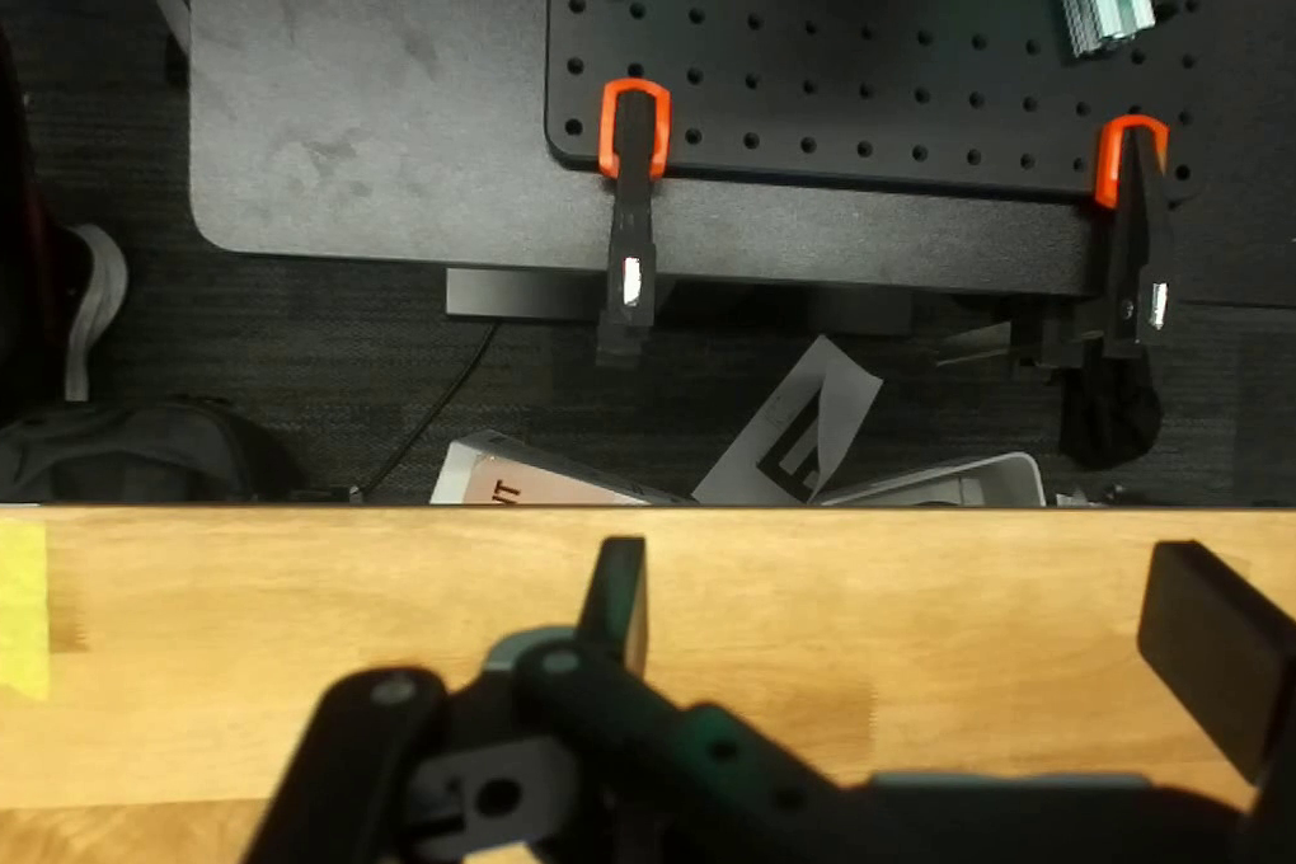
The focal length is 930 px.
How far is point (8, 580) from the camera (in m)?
0.45
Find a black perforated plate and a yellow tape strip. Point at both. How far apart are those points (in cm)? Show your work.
Black perforated plate: pixel (836, 122), depth ≈ 48.6 cm
Yellow tape strip: pixel (20, 610), depth ≈ 45.5 cm
Offset across the image ≈ 47.3 cm
Depth offset = 48.6 - 45.5 = 3.1 cm
Distance = √(offset across the image² + depth offset²) = √(47.3² + 3.1²) = 47.4 cm
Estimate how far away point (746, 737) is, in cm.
9.3
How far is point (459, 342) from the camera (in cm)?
123.6
